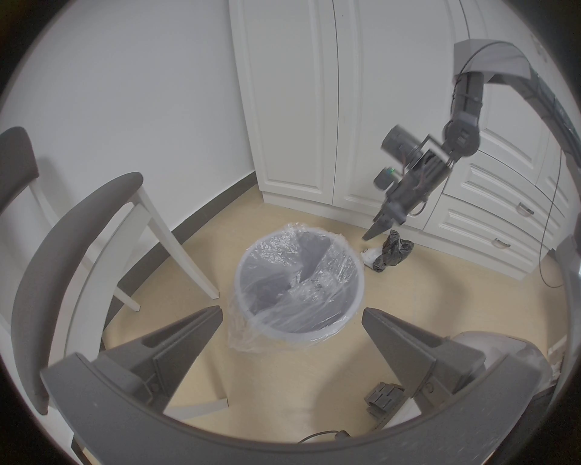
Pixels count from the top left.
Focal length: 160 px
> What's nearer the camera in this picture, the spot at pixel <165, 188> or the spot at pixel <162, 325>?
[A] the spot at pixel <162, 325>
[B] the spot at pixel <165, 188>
[A] the spot at pixel <162, 325>
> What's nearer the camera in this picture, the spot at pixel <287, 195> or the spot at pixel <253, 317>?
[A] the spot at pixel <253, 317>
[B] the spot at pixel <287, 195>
[A] the spot at pixel <253, 317>
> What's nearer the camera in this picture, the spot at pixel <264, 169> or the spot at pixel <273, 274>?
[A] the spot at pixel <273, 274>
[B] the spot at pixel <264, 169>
[A] the spot at pixel <273, 274>
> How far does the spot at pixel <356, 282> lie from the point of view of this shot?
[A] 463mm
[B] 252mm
[B] 252mm
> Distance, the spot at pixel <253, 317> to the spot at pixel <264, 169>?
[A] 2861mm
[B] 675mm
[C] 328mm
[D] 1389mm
[B] 675mm
